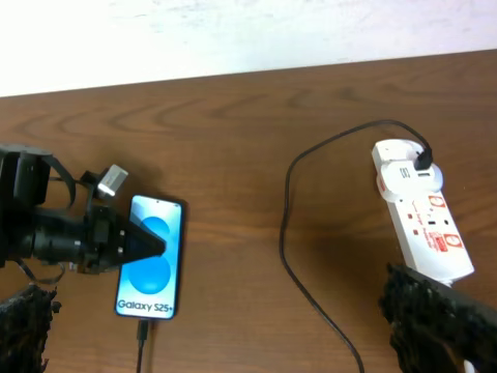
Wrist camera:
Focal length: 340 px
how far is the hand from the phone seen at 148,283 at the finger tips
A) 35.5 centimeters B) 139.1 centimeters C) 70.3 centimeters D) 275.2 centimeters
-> A
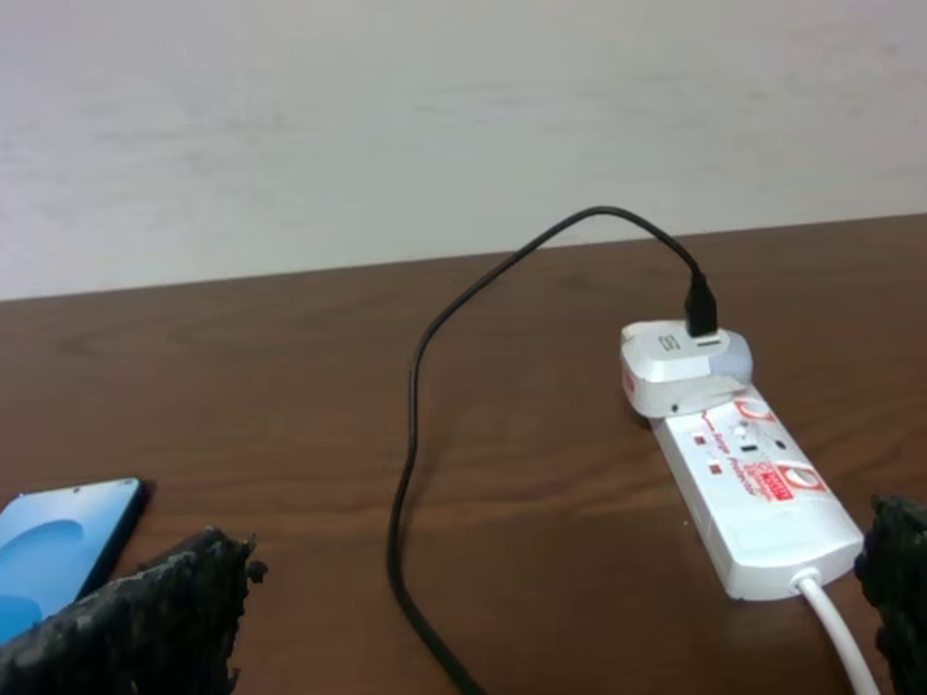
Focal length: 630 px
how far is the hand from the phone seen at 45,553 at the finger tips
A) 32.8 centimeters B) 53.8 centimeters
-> A
